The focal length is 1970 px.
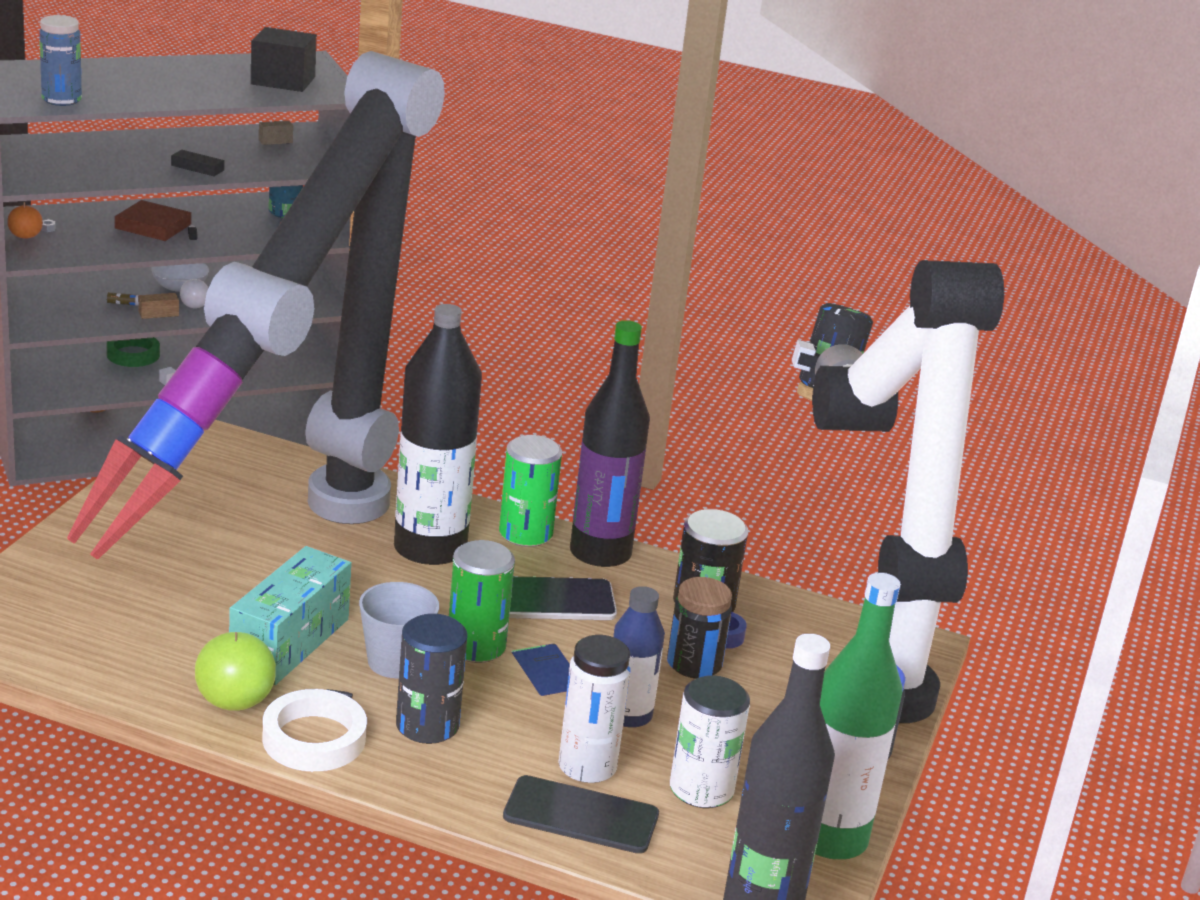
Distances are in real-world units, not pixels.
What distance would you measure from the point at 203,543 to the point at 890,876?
130.8cm

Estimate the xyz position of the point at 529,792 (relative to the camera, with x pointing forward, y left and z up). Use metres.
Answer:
(1.959, 0.070, -0.340)

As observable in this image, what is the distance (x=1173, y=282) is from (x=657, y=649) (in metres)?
3.504

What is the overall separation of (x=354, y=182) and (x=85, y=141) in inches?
71.66

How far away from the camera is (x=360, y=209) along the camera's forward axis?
2.234m

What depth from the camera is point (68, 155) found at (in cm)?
368.3

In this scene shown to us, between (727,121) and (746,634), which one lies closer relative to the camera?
(746,634)

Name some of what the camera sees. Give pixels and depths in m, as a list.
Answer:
- can (712, 549): 2.223 m
- card (544, 668): 2.157 m

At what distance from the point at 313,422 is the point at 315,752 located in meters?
0.514

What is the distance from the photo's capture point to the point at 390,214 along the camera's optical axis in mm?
2231

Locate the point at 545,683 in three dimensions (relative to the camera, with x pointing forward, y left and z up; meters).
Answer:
(2.133, 0.059, -0.253)

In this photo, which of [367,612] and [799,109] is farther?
[799,109]

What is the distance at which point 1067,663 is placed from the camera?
362.7 cm

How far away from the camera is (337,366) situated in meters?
2.317

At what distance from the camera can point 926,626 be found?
209.9 centimetres

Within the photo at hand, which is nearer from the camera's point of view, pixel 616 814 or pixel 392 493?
pixel 616 814

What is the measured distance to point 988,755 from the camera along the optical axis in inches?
132.16

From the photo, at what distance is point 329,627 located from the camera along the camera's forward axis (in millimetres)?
2159
